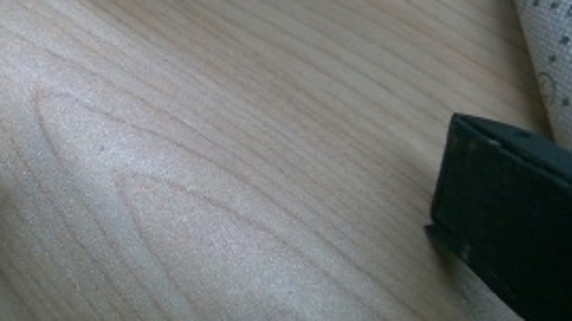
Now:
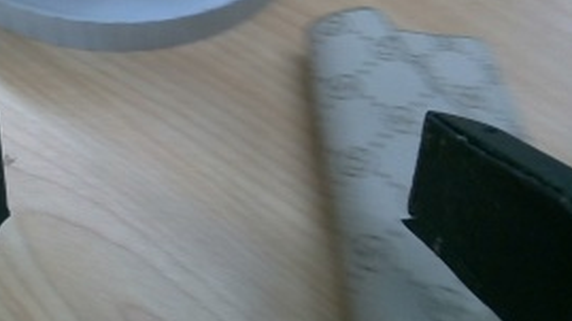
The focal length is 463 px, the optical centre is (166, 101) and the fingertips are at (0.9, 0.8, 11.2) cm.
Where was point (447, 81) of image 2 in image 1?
out of view
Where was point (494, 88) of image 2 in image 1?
out of view
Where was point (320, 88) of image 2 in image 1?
[537, 16]
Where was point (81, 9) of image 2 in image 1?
out of view
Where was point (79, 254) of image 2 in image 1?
[200, 232]
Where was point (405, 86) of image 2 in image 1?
out of view
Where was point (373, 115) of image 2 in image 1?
out of view
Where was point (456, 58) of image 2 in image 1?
out of view
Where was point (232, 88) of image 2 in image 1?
[397, 20]
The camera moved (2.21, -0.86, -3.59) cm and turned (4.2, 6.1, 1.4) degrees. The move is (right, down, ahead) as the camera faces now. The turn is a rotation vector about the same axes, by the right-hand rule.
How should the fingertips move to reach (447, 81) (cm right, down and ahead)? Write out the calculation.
Same point in image 1: out of view, so can't triangulate
Estimated depth ≈ 14.6 cm
Right of the camera = (x − centre x) × depth ÷ focal length = (447 − 166) × 14.6 ÷ 463 = 8.9 cm
Down from the camera = (y − centre y) × depth ÷ focal length = (81 − 101) × 14.6 ÷ 463 = -0.6 cm
From the fingertips = (right, down, depth) − fingertips = (8.9, -0.6, 14.6) − (0.9, 0.8, 11.2) = (8.0, -1.4, 3.4) cm
Between the fingers? no
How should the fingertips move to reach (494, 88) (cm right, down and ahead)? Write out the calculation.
Same point in image 1: out of view, so can't triangulate
Estimated depth ≈ 14.7 cm
Right of the camera = (x − centre x) × depth ÷ focal length = (494 − 166) × 14.7 ÷ 463 = 10.4 cm
Down from the camera = (y − centre y) × depth ÷ focal length = (88 − 101) × 14.7 ÷ 463 = -0.4 cm
From the fingertips = (right, down, depth) − fingertips = (10.4, -0.4, 14.7) − (0.9, 0.8, 11.2) = (9.5, -1.2, 3.5) cm
Between the fingers? no
